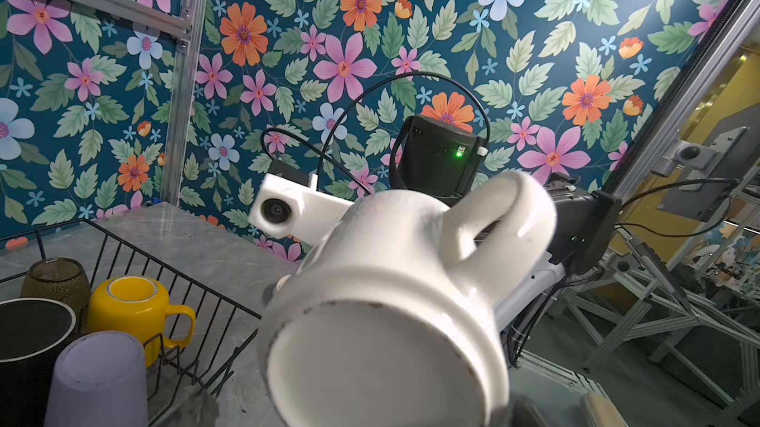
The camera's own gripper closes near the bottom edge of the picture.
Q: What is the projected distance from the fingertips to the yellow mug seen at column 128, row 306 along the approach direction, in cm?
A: 23.0
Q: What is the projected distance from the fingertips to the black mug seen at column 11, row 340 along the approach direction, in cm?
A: 15.6
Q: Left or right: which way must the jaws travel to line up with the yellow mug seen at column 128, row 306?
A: left
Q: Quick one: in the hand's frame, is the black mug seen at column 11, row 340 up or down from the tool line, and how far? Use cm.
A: 11.6 down
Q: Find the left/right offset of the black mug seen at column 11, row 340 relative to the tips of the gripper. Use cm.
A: 32.2 left
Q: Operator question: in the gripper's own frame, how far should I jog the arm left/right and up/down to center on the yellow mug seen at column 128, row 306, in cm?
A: 26.8 left, then 13.6 down
